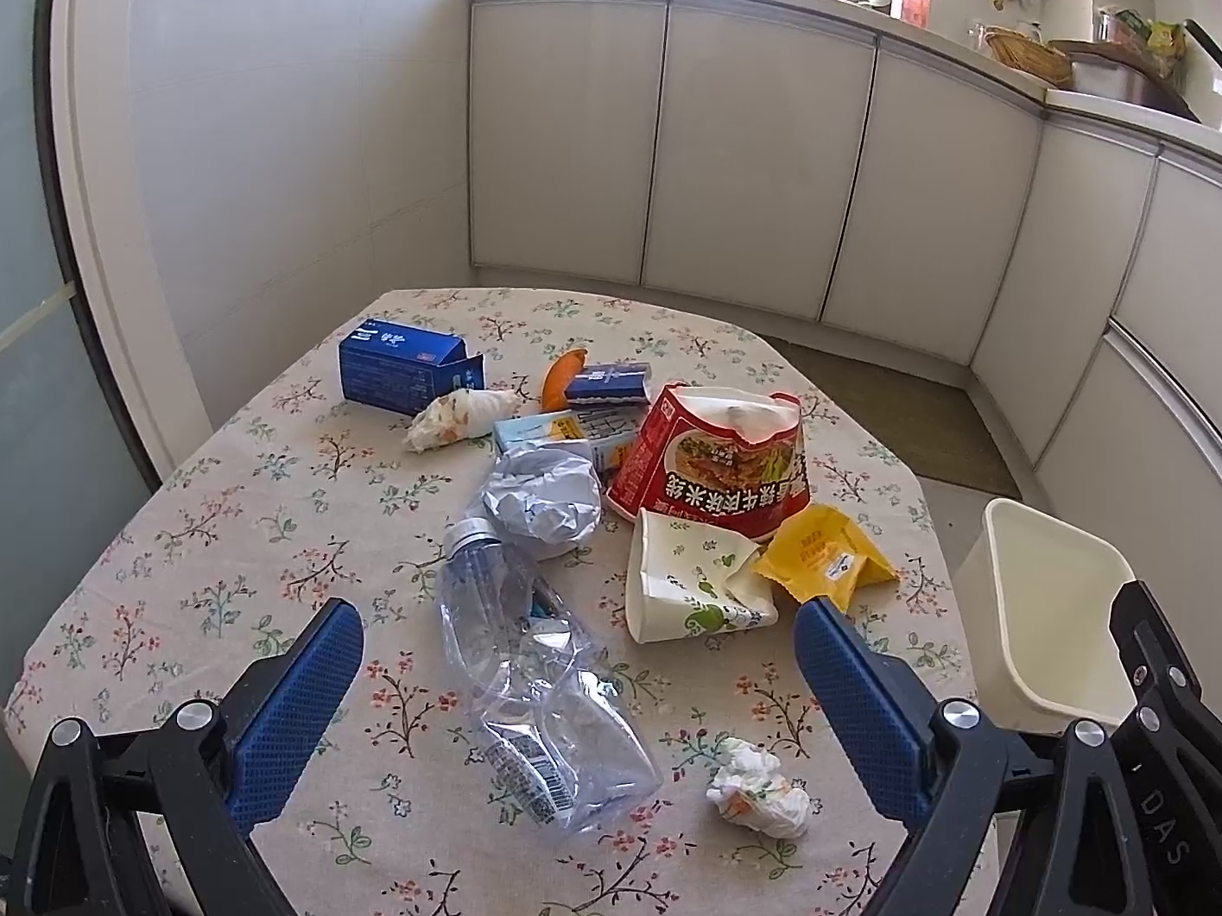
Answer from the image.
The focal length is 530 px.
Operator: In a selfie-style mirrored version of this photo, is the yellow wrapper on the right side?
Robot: No
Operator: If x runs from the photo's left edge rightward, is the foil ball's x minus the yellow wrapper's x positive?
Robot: No
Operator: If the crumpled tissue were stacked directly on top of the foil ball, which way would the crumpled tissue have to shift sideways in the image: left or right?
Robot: Left
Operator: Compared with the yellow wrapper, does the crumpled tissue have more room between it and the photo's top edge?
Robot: Yes
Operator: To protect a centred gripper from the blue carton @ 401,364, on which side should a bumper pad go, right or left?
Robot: Left
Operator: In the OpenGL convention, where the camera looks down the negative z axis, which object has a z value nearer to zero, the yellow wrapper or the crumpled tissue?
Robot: The crumpled tissue
